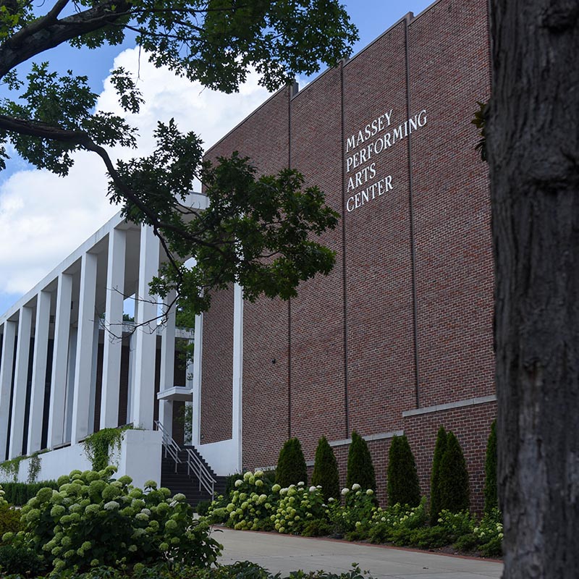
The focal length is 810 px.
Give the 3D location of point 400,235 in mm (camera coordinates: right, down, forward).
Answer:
(2725, -1323, 19891)

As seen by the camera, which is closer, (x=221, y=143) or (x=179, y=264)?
(x=179, y=264)

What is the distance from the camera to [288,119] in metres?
25.0

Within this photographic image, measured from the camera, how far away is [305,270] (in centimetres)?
1171

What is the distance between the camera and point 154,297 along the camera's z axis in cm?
2877

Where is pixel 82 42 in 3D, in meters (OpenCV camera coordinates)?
(-3.14, -3.75, 12.29)

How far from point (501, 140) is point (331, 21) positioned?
9014 mm

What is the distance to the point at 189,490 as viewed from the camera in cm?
2402

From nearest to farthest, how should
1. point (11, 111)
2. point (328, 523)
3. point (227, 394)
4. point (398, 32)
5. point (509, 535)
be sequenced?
point (509, 535)
point (11, 111)
point (328, 523)
point (398, 32)
point (227, 394)

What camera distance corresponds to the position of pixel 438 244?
736 inches

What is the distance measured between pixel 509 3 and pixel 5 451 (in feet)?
128

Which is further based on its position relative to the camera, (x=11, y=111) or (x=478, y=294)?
(x=478, y=294)

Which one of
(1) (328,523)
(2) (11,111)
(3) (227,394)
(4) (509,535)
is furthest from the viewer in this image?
(3) (227,394)

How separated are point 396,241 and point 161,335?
17.4m

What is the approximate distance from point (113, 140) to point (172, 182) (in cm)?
111

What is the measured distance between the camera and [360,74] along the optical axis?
22156mm

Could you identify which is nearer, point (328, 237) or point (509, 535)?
point (509, 535)

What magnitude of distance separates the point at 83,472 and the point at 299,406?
43.8 ft

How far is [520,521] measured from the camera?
7.73 feet

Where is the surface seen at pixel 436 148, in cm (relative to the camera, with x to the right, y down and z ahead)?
(349, -336, 1933)

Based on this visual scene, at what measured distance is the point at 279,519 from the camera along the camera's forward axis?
16250 millimetres

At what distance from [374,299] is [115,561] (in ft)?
43.3

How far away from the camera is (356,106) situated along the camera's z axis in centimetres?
2216
